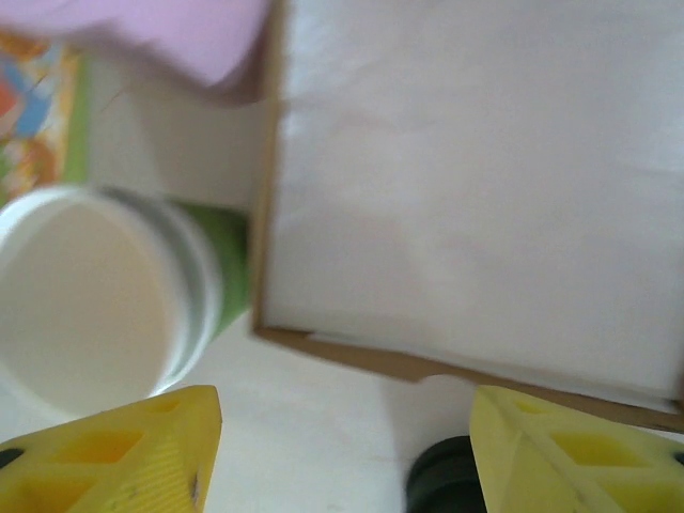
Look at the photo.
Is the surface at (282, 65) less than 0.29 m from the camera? Yes
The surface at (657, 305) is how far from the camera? 0.189 m
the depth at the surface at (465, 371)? 0.211 m
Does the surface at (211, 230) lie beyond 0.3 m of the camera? No
